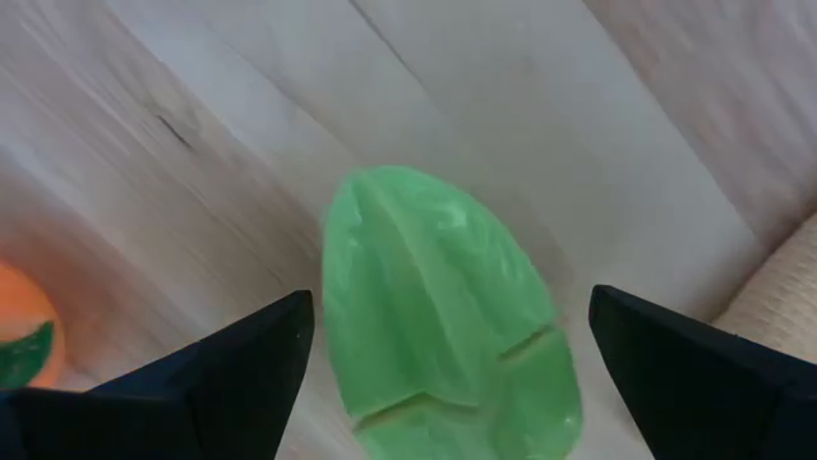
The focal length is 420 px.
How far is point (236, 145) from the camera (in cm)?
10.5
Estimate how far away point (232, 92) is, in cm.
10.3
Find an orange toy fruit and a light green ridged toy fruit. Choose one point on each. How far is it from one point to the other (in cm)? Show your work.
Orange toy fruit: at (32, 339), depth ≈ 8.9 cm
Light green ridged toy fruit: at (452, 363), depth ≈ 8.8 cm
Gap across the image ≈ 9.1 cm
Depth gap = 8.9 - 8.8 = 0.1 cm
Distance = sqrt(gap across the image^2 + depth gap^2) = sqrt(9.1^2 + 0.1^2) = 9.1 cm
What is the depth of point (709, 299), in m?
0.119
